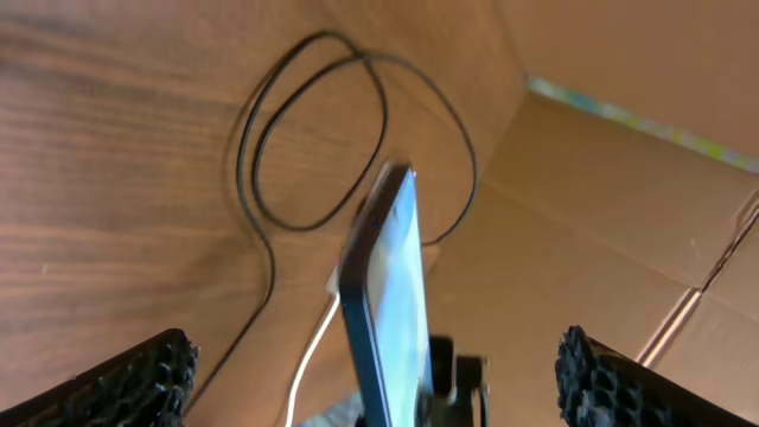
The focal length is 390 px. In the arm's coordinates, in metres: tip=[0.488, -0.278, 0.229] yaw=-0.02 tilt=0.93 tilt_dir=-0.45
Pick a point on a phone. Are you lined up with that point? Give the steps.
Phone: at (386, 285)
Going straight down, the gripper lands at: (366, 341)
Offset right in the picture ≈ 0.015 m
Offset up in the picture ≈ 0.002 m
Picture right, in the arm's axes = (cos(yaw), sin(yaw)) = (cos(-0.02), sin(-0.02)) = (1.000, -0.020)
Picture up, in the arm's axes = (-sin(yaw), cos(yaw)) = (0.020, 1.000)
Move = offset right × picture right + offset up × picture up = 0.015 × (1.000, -0.020) + 0.002 × (0.020, 1.000) = (0.015, 0.002) m
New position = tip + move = (0.488, -0.278) + (0.015, 0.002) = (0.503, -0.276) m
Length of the move = √(0.015² + 0.002²) = 0.015 m
Lined up (within 0.02 m)? 0.015 < 0.02, so yes
